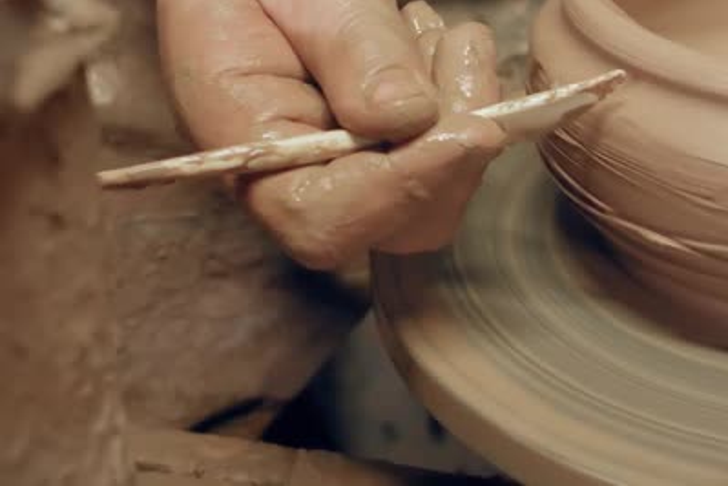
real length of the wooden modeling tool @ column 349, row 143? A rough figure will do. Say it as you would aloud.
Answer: Fifteen centimetres.
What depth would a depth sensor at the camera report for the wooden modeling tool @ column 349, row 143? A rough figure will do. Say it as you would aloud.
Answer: Fifty centimetres.
